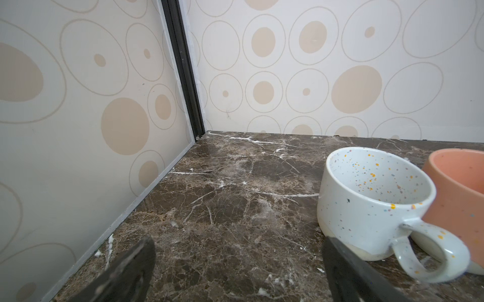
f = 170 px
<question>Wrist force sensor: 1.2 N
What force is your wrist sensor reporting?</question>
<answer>1.2 N</answer>
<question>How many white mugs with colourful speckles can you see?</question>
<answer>One</answer>
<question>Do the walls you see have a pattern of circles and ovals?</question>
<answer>Yes</answer>
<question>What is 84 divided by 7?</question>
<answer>12</answer>
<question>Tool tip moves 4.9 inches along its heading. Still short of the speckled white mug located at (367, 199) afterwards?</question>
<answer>nope</answer>
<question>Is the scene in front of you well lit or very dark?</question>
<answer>Well lit</answer>
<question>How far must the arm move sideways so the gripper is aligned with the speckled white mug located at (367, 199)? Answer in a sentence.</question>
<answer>In the left-right direction, the speckled white mug located at (367, 199) is displaced from the claw by 4.5 inches to the right.</answer>
